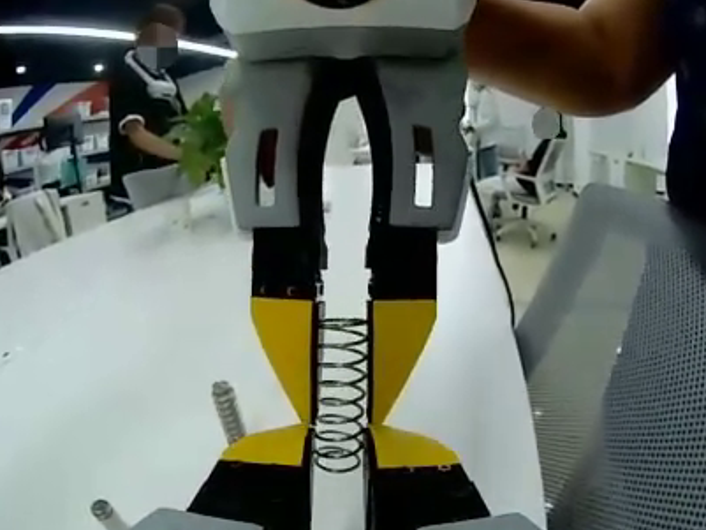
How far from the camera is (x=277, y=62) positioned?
0.109 m

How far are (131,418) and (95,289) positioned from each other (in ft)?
1.243

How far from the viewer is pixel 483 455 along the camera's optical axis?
21.4 centimetres

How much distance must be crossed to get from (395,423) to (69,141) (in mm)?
4217

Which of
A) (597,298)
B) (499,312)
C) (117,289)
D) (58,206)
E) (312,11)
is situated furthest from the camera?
(58,206)

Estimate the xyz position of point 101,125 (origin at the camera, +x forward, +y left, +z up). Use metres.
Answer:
(3.755, 3.254, 1.778)

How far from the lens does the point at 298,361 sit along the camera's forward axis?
0.111 metres

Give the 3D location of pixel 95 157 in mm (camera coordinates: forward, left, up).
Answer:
(3731, 3240, 1333)

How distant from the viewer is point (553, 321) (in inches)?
12.14

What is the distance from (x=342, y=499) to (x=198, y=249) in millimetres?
610

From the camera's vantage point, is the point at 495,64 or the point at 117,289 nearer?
the point at 495,64

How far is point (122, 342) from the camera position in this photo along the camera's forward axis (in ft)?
1.198

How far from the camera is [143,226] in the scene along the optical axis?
934mm

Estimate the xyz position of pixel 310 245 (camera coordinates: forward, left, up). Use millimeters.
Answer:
(113, 13, 6)

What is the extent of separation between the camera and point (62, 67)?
3.167 meters

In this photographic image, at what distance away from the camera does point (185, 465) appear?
0.211 metres

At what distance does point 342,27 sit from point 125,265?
0.704m

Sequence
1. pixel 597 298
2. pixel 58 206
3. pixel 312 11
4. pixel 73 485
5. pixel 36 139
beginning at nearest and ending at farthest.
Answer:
pixel 312 11 < pixel 73 485 < pixel 597 298 < pixel 58 206 < pixel 36 139

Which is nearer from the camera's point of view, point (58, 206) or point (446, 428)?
point (446, 428)

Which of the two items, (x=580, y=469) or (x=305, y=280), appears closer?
(x=305, y=280)

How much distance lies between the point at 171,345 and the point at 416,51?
14.49 inches

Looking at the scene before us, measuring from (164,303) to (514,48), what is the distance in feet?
1.620

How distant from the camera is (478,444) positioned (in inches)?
8.77
